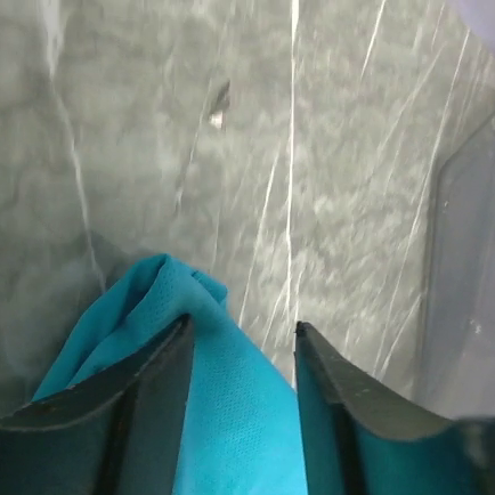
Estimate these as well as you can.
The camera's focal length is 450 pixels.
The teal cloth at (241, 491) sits 190 millimetres from the camera.
